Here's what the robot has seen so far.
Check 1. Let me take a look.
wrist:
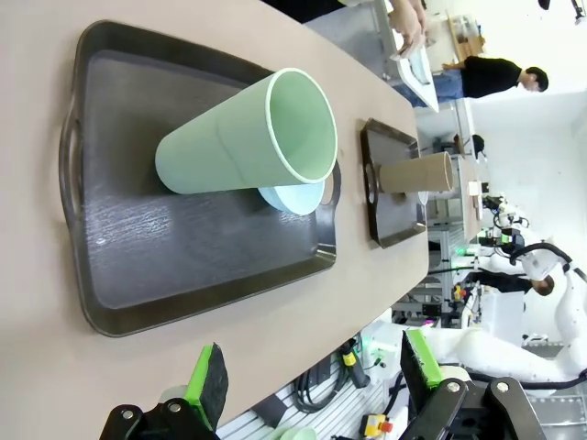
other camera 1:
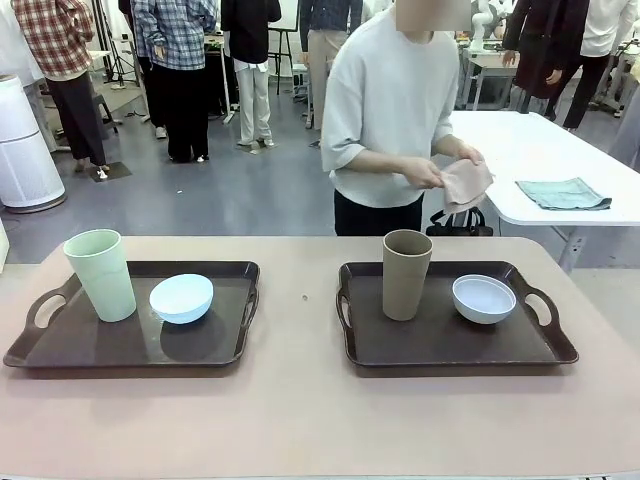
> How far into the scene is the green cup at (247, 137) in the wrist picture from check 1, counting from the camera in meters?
0.22 m
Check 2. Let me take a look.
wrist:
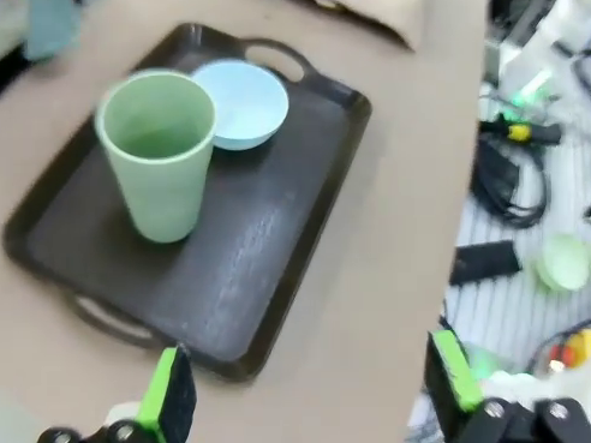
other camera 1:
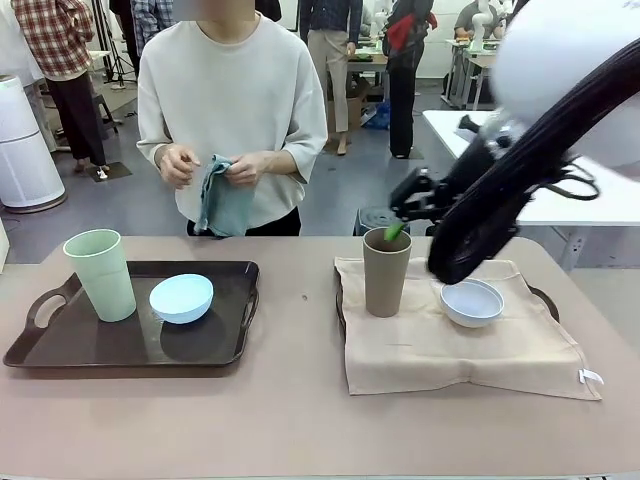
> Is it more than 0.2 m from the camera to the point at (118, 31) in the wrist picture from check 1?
yes
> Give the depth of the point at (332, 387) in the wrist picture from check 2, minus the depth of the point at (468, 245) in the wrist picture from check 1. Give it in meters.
-2.23 m
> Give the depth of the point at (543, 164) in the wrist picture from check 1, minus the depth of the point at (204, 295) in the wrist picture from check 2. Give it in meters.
3.65 m
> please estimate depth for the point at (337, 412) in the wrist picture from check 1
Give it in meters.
0.84 m
